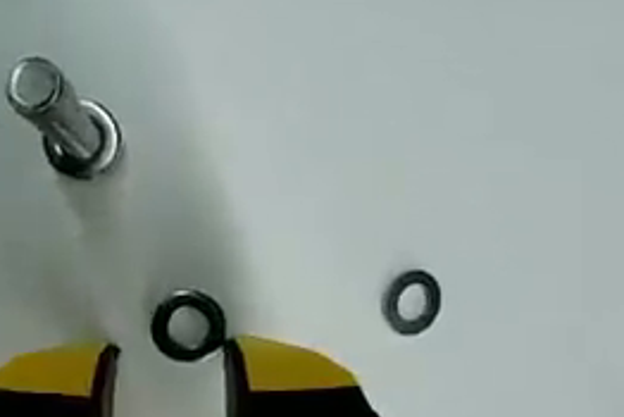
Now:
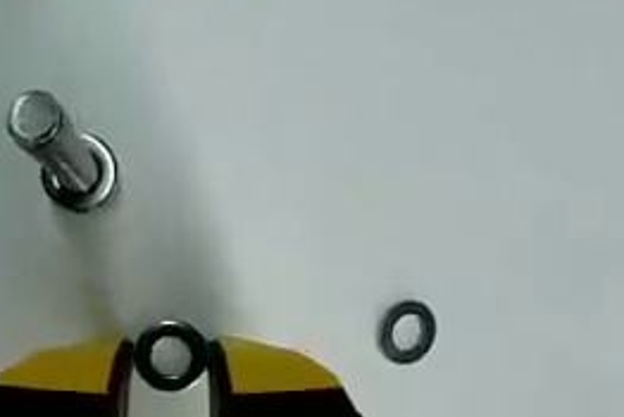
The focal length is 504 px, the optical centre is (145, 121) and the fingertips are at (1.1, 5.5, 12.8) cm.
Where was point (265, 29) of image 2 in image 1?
out of view
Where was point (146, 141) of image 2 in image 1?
[149, 108]
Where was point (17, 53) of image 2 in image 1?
[17, 22]
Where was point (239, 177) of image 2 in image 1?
[243, 145]
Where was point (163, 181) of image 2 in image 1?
[168, 148]
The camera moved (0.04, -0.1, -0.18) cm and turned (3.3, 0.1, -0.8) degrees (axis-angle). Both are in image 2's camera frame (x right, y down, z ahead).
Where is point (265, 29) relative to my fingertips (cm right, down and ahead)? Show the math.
Same point in image 1: out of view, so can't triangulate
Depth: about 15.0 cm
Right of the camera = (x - centre x) * depth / focal length = (265 - 145) * 15.0 / 504 = 3.6 cm
Down from the camera = (y - centre y) * depth / focal length = (29 - 121) * 15.0 / 504 = -2.7 cm
From the fingertips = (right, down, depth) - fingertips = (3.6, -2.7, 15.0) - (1.1, 5.5, 12.8) = (2.5, -8.2, 2.2) cm
Between the fingers? no
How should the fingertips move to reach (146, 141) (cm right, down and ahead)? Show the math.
Same point in image 1: (149, 108)
Lens distortion: small
With the camera's turn undone = (149, 108) rotated by (-3.3, -0.1, 0.8) degrees = (148, 137)
Shift in y = 137 - 141 = -4 px, too small to triangulate
Depth: about 14.0 cm
Right of the camera = (x - centre x) * depth / focal length = (146 - 145) * 14.0 / 504 = 0.0 cm
Down from the camera = (y - centre y) * depth / focal length = (141 - 121) * 14.0 / 504 = 0.6 cm
From the fingertips = (right, down, depth) - fingertips = (0.0, 0.6, 14.0) - (1.1, 5.5, 12.8) = (-1.1, -4.9, 1.2) cm
Between the fingers? no
